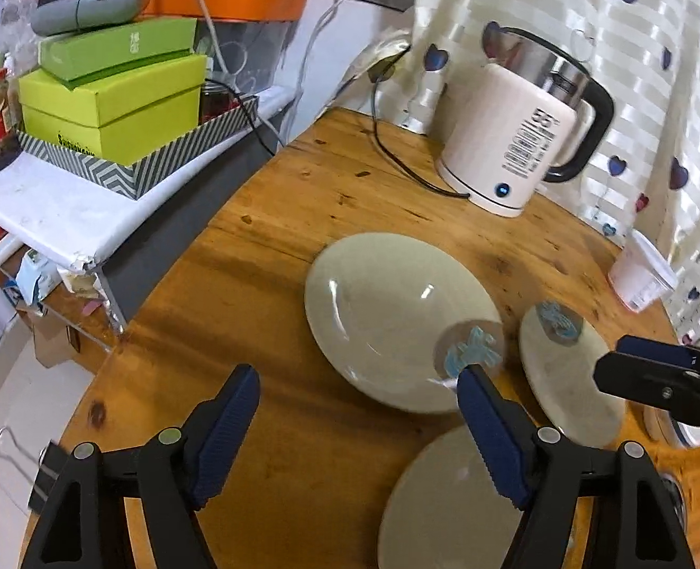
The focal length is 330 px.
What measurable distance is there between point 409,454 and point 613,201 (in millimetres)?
674

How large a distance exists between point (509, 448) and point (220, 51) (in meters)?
0.489

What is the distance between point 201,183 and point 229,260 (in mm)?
181

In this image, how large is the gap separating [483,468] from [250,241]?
232 mm

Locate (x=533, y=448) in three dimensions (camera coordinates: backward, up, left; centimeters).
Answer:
(-6.5, -4.1, -4.6)

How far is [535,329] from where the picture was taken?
245mm

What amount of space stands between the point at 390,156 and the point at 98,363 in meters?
0.830

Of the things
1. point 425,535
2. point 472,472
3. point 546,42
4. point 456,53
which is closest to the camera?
point 425,535

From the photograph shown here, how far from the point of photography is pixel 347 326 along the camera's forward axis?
8.07 inches

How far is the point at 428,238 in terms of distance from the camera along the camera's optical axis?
0.309 m

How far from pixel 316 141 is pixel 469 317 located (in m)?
0.292

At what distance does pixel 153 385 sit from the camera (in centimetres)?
15.6

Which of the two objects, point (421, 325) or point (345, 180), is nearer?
point (421, 325)

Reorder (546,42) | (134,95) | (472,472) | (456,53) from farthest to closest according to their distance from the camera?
(456,53) > (546,42) > (134,95) > (472,472)

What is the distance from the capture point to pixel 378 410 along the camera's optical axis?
185 mm

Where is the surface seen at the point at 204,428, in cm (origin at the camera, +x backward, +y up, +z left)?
(-7.4, -3.8, 3.9)

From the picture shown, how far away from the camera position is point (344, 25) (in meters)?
0.429

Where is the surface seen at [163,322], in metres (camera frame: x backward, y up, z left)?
(-0.182, -0.024, 0.119)

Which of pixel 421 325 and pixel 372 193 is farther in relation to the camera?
pixel 372 193

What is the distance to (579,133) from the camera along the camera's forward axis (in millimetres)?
362

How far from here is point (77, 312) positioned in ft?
1.306

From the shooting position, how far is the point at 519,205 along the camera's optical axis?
39.2cm

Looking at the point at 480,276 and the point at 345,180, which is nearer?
the point at 480,276
